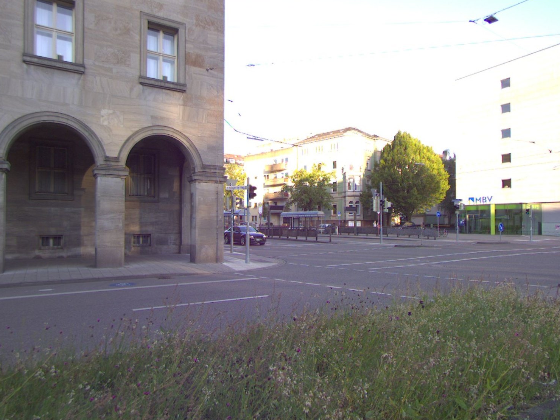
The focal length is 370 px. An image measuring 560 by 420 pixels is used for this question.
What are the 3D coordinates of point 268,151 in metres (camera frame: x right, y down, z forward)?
(-2.46, -11.65, 77.16)

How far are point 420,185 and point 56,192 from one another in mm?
52871

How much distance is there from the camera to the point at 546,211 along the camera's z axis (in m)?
48.6

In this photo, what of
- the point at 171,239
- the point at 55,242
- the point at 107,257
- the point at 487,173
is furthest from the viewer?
the point at 487,173

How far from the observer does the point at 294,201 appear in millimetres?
72173

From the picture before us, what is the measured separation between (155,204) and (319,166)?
2102 inches

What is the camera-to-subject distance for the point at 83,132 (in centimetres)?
1243

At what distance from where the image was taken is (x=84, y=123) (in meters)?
12.5

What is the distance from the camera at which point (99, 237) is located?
41.6 ft

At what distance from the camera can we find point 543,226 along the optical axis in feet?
159

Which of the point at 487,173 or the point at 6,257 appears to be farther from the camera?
the point at 487,173

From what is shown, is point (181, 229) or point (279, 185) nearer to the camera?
point (181, 229)

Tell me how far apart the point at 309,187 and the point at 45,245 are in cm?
4838

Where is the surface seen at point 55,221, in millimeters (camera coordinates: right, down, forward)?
(-9249, 477, 14846)

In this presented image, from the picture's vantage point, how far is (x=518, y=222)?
5061 cm

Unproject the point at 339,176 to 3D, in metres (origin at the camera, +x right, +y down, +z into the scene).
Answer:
(10.30, -5.55, 65.17)

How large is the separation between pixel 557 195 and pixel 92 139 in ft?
175

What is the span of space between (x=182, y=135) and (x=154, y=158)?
353 cm

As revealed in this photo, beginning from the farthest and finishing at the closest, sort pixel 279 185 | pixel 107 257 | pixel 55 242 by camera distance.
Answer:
pixel 279 185
pixel 55 242
pixel 107 257

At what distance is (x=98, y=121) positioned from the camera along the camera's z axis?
1270cm

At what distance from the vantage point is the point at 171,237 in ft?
57.6

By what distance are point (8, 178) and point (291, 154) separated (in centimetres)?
6095

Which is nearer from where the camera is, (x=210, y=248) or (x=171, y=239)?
(x=210, y=248)
